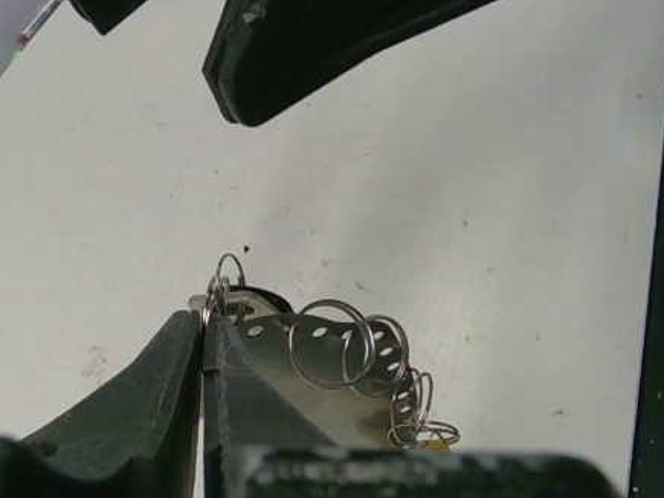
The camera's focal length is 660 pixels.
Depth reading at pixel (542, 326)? About 441 millimetres
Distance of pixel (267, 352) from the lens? About 165 millimetres
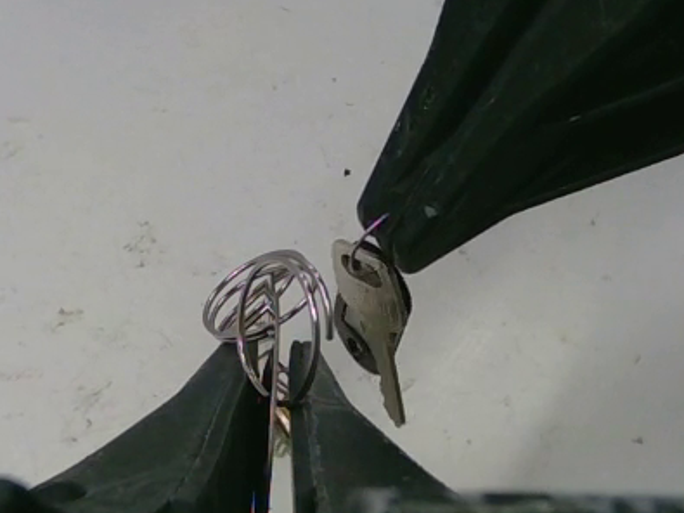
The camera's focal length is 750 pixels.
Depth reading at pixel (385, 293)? About 164 millimetres
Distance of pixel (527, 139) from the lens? About 144 millimetres
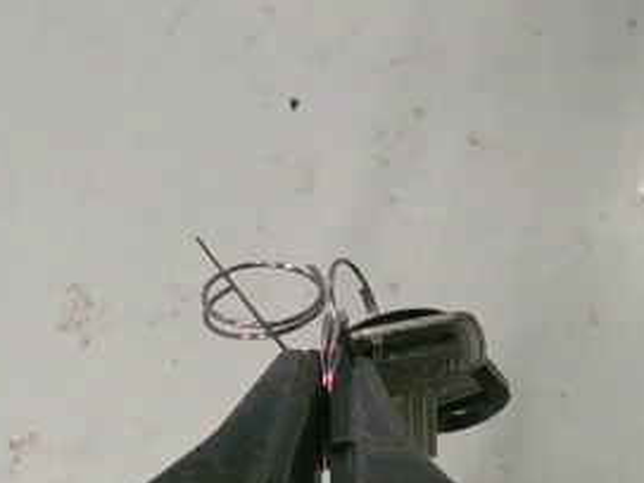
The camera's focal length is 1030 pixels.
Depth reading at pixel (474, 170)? About 457 millimetres
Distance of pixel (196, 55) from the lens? About 562 millimetres
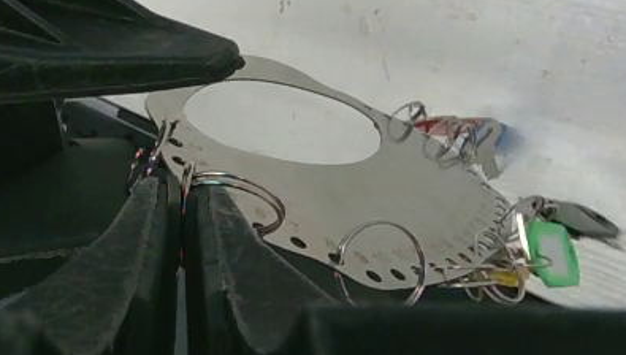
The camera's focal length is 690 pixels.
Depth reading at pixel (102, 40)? About 153 millimetres
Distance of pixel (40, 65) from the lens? About 140 millimetres
